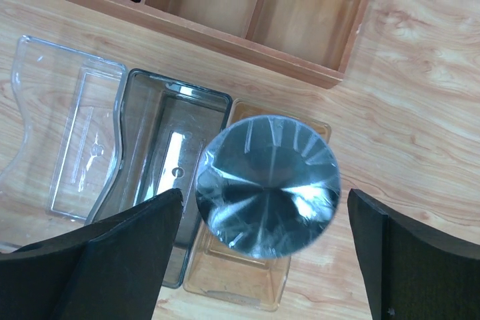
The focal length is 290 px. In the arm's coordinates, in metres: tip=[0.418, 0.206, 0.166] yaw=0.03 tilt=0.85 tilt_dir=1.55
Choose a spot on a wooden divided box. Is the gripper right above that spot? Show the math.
Wooden divided box: at (293, 36)
Where the gripper would land: (263, 195)
Gap right in the picture ≈ 0.030 m
Gap up in the picture ≈ 0.136 m
Picture right, in the arm's axes = (cos(yaw), sin(yaw)) = (cos(0.03), sin(0.03)) = (1.000, 0.030)
Picture up, in the arm's axes = (-sin(yaw), cos(yaw)) = (-0.030, 1.000)
Move = gap right × picture right + gap up × picture up = 0.030 × (1.000, 0.030) + 0.136 × (-0.030, 1.000) = (0.026, 0.137) m
Goal = tip + move = (0.418, 0.206) + (0.026, 0.137) = (0.444, 0.343) m
Distance to move = √(0.026² + 0.137²) = 0.139 m
Lined up (within 0.02 m)? 0.139 ≥ 0.02, so no
